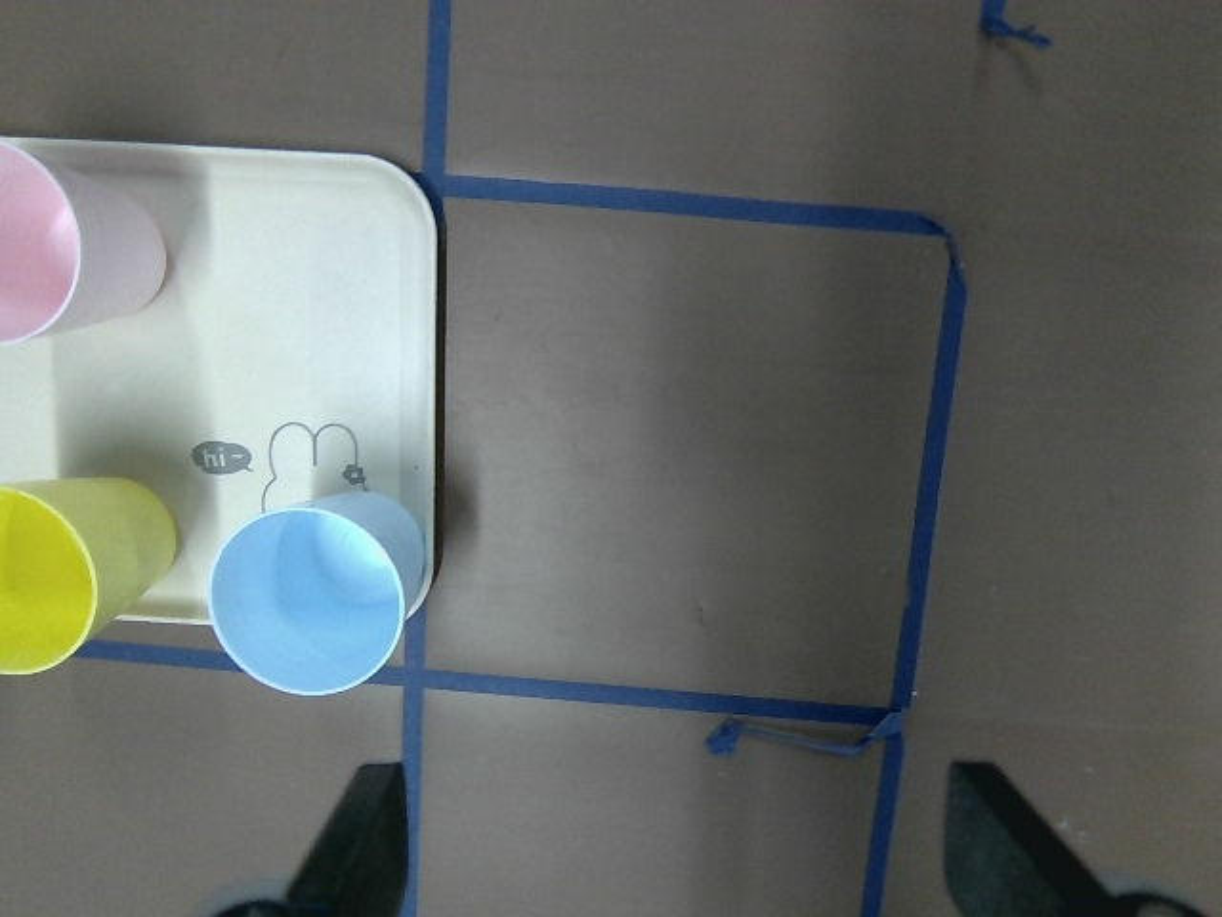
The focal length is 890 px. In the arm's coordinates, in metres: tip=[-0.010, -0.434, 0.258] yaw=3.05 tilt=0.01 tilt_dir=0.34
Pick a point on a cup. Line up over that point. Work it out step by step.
Cup: pixel (86, 543)
Where the gripper would land: (653, 515)
Gap right in the image ≈ -0.223 m
Gap up in the image ≈ 0.009 m, after correcting for the viewing angle (in raw pixels, the point is below the landing spot)
Image right, in the arm's axes = (cos(yaw), sin(yaw)) = (cos(3.05), sin(3.05)) = (-0.996, 0.091)
Image up, in the arm's axes = (-sin(yaw), cos(yaw)) = (-0.091, -0.996)
Move = gap right * image right + gap up * image up = -0.223 * (-0.996, 0.091) + 0.009 * (-0.091, -0.996) = (0.221, -0.029) m
Target = tip + move = (-0.010, -0.434) + (0.221, -0.029) = (0.211, -0.463) m
Distance to move = sqrt(0.221^2 + (-0.029)^2) = 0.223 m
Lined up before moving (within 0.02 m)? 0.223 >= 0.02, so no
